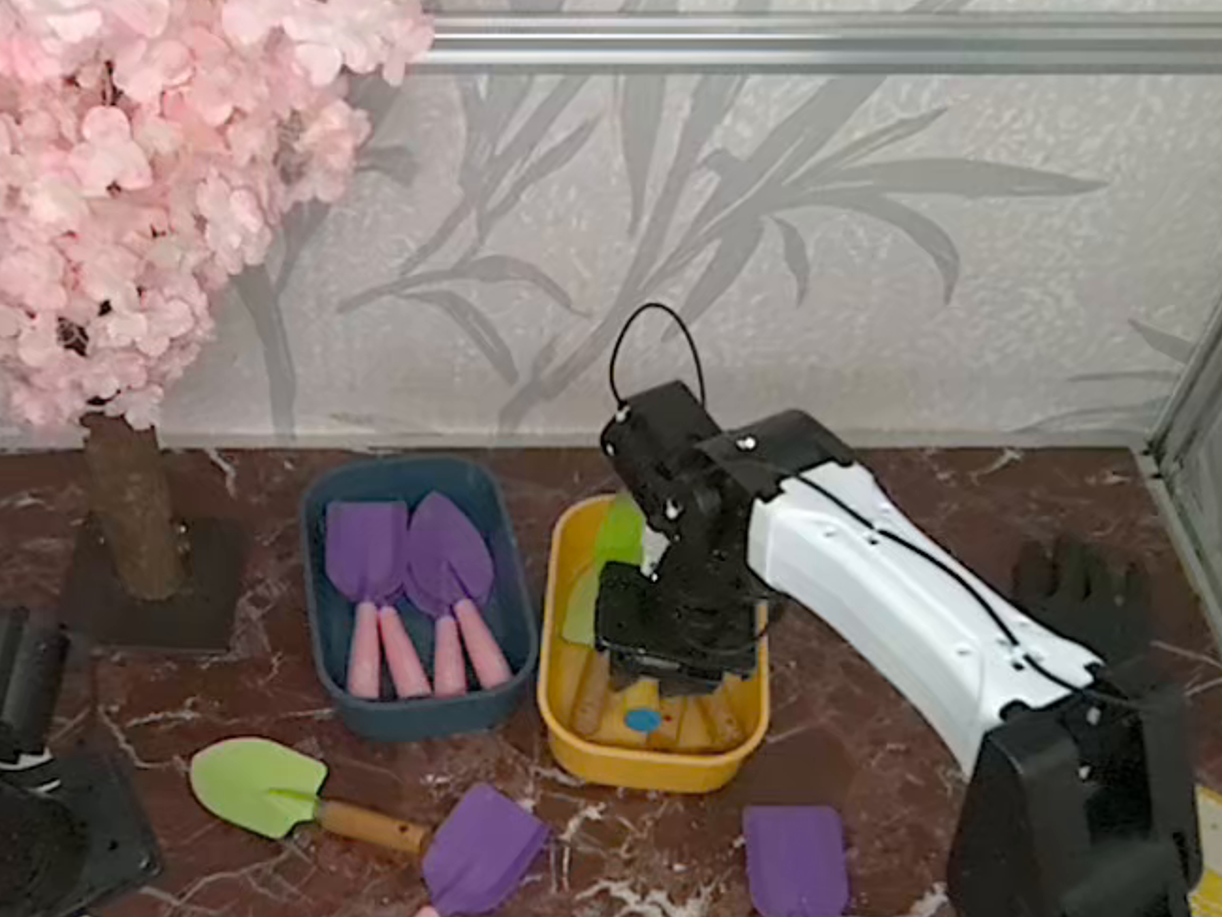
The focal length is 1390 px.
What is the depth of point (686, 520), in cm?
74.4
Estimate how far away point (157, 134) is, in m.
0.73
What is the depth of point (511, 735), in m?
1.04
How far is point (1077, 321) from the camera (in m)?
1.18
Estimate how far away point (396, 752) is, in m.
1.04
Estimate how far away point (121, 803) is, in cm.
66.7
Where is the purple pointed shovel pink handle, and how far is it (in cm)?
(449, 556), 113.5 cm
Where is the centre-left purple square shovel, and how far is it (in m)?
(411, 676), 1.041 m
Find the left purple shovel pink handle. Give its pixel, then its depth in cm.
(362, 545), 113.2 cm
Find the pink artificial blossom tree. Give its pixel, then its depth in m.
(36, 49), 0.649 m
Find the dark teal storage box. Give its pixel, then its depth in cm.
(486, 490), 111.6 cm
